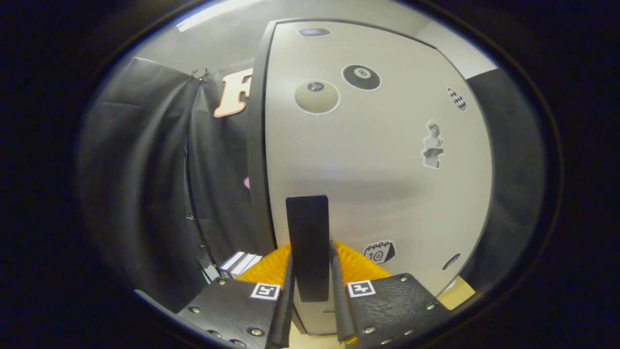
At what distance from the camera does point 218,86 appear?
(1) 88.6 centimetres (2) 59.3 centimetres (3) 39.7 centimetres
2
Give the depth of point 321,250 relative to the camera.
(1) 22.5 centimetres (2) 11.0 centimetres (3) 32.2 centimetres (4) 15.7 centimetres
2
how far away is point 252,235 from the camera in this shot
(1) 135.2 centimetres (2) 63.6 centimetres
2
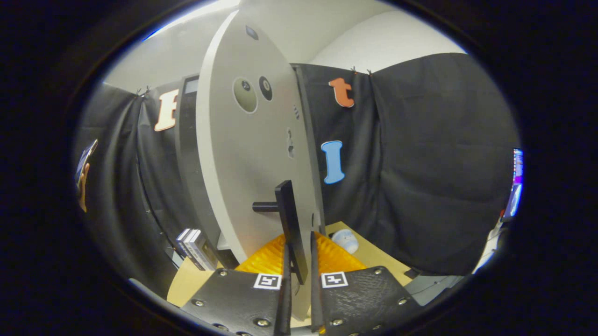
At what distance from the camera does point 397,211 appear?
(1) 105.1 centimetres (2) 22.4 centimetres (3) 48.5 centimetres
1
Give the depth of point 342,154 relative to the camera.
(1) 106.6 centimetres (2) 63.9 centimetres (3) 38.3 centimetres (4) 178.0 centimetres
1
how far away is point 381,232 from the camera in this shot
(1) 191.8 centimetres (2) 123.0 centimetres (3) 78.9 centimetres
2
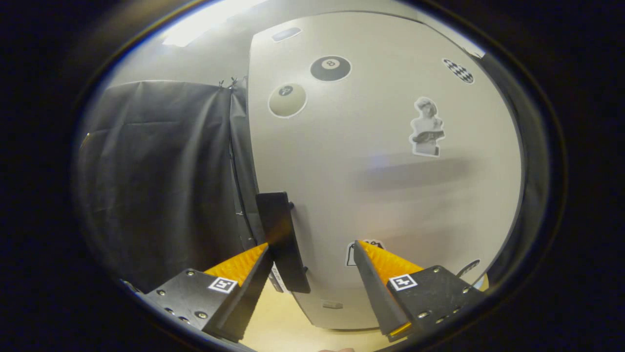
At what distance from the camera does point 409,238 appear?
(1) 6.1 centimetres (2) 12.0 centimetres
2
Give the depth of point 357,161 relative to the camera.
(1) 12.9 centimetres (2) 6.5 centimetres (3) 1.6 centimetres (4) 3.2 centimetres
1
how far away is point 297,94 from the camera in this shot
(1) 14.0 centimetres (2) 19.8 centimetres (3) 9.9 centimetres (4) 6.9 centimetres
1
